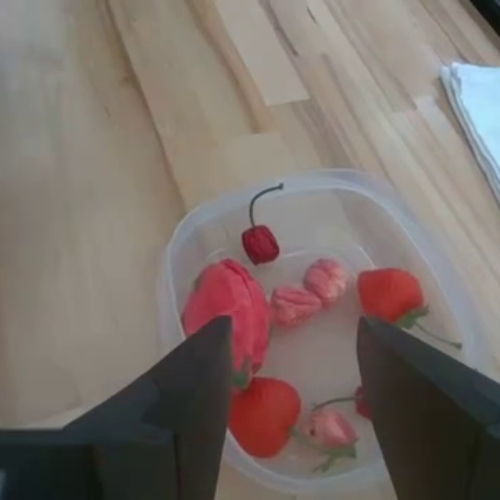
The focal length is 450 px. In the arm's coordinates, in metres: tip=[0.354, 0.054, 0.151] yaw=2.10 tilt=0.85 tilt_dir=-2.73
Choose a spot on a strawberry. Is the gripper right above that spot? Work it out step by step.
Strawberry: pixel (264, 414)
Spot straight below the gripper: (244, 411)
Error right in the image: about 0.010 m
Error up in the image: about -0.002 m
Image right, in the arm's axes = (cos(yaw), sin(yaw)) = (cos(2.10), sin(2.10)) = (-0.505, 0.863)
Image up, in the arm's axes = (-sin(yaw), cos(yaw)) = (-0.863, -0.505)
Move = error right * image right + error up * image up = 0.010 * (-0.505, 0.863) + (-0.002) * (-0.863, -0.505) = (-0.003, 0.010) m
Goal = tip + move = (0.354, 0.054) + (-0.003, 0.010) = (0.351, 0.064) m
Length of the move = sqrt((-0.003)^2 + 0.010^2) = 0.010 m
Lined up (within 0.02 m)? 0.010 < 0.02, so yes
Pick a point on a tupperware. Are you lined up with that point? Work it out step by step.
Tupperware: pixel (338, 215)
Spot straight below the gripper: (244, 411)
Error right in the image: about 0.071 m
Error up in the image: about 0.143 m
Image right, in the arm's axes = (cos(yaw), sin(yaw)) = (cos(2.10), sin(2.10)) = (-0.505, 0.863)
Image up, in the arm's axes = (-sin(yaw), cos(yaw)) = (-0.863, -0.505)
Move = error right * image right + error up * image up = 0.071 * (-0.505, 0.863) + 0.143 * (-0.863, -0.505) = (-0.159, -0.011) m
Goal = tip + move = (0.354, 0.054) + (-0.159, -0.011) = (0.195, 0.043) m
Length of the move = sqrt((-0.159)^2 + (-0.011)^2) = 0.159 m
Lined up (within 0.02 m)? 0.159 >= 0.02, so no
